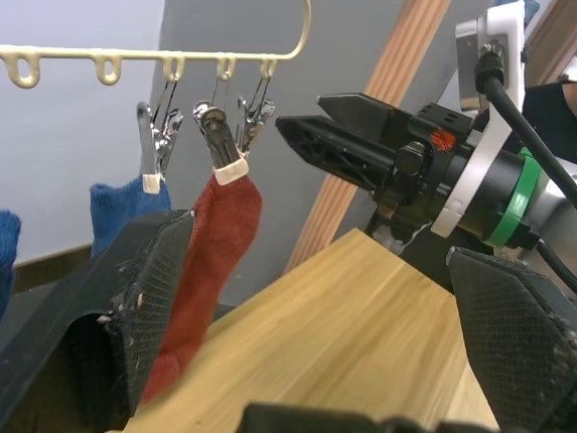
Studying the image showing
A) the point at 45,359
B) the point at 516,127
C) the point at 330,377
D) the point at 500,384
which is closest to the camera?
the point at 45,359

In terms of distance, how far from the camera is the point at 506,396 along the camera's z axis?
0.253ft

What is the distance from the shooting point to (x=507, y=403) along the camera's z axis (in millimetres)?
77

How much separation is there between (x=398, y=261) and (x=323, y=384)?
29.7 centimetres

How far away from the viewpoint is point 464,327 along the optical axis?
97 millimetres

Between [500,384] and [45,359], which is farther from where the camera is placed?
[500,384]

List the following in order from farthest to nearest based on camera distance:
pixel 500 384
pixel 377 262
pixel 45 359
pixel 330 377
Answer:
pixel 377 262 → pixel 330 377 → pixel 500 384 → pixel 45 359

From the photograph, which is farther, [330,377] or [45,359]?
[330,377]

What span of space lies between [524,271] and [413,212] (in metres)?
0.12

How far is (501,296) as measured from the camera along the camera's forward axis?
0.08 meters

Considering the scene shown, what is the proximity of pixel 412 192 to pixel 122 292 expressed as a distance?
0.16 m

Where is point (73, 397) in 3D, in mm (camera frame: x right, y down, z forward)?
(-33, 28, 60)

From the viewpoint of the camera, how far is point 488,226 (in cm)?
19.2

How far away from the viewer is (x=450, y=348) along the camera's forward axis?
1.689ft

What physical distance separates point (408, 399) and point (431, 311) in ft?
0.54

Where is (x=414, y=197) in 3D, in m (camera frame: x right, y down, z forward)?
(0.062, -0.009, 0.195)

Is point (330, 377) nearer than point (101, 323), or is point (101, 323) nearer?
point (101, 323)

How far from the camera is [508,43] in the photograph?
17.1cm

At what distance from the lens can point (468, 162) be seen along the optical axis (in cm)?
18.8

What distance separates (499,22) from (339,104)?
0.321ft

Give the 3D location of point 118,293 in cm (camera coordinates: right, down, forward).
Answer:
(-2.7, 1.2, 6.3)

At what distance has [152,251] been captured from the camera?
0.239 feet

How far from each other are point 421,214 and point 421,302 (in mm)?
428
